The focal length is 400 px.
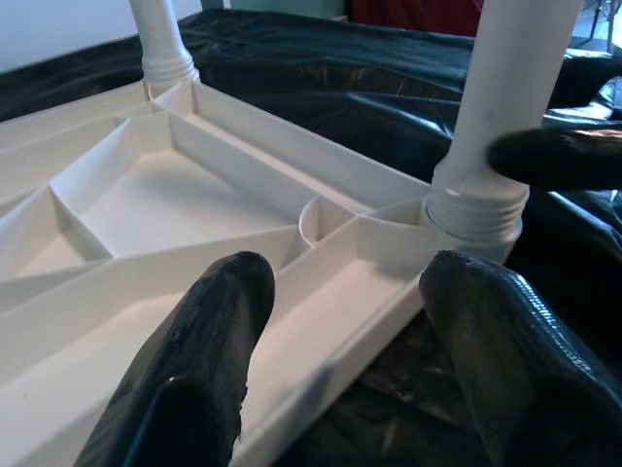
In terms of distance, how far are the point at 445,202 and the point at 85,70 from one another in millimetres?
448

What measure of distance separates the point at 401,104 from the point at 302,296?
19.9 cm

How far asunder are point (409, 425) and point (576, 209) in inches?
5.64

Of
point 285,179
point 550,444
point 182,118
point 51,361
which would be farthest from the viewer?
point 182,118

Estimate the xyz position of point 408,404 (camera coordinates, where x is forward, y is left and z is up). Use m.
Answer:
(0.165, -0.039, -0.071)

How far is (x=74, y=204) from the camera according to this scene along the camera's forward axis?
0.796 feet

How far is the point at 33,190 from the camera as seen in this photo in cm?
23.4

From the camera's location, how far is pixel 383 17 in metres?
0.791

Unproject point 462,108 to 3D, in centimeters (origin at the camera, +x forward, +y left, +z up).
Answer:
(17.1, -6.4, 5.4)

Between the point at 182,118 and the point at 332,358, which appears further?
the point at 182,118

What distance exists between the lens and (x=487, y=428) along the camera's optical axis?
73 millimetres

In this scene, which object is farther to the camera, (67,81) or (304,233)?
(67,81)

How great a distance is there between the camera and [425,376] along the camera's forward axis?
0.567 feet

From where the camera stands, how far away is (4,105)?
0.377 m

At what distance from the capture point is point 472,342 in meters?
0.079

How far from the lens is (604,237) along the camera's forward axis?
0.195 meters

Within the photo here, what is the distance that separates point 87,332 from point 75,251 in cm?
5.7

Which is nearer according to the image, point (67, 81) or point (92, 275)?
point (92, 275)

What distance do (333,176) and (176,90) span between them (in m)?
0.172

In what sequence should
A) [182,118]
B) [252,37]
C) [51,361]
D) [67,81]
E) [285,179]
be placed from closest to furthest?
[51,361], [285,179], [182,118], [67,81], [252,37]

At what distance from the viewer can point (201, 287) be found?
7.6 centimetres

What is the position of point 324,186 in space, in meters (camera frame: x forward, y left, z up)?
(0.266, -0.006, 0.032)

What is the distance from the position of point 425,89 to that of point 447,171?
0.210 meters
